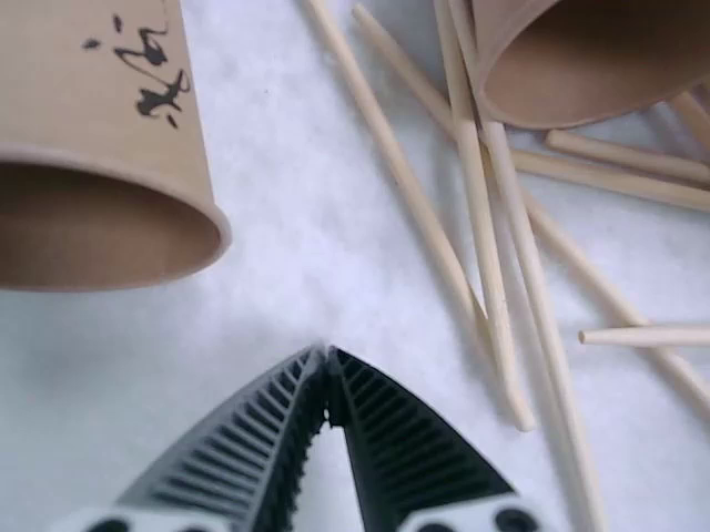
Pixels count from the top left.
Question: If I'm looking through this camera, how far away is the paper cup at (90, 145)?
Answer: 0.080 meters

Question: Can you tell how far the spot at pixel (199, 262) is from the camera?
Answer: 0.127 meters

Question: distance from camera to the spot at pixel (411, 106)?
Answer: 0.147 meters

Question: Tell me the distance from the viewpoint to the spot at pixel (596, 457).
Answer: 0.129 meters

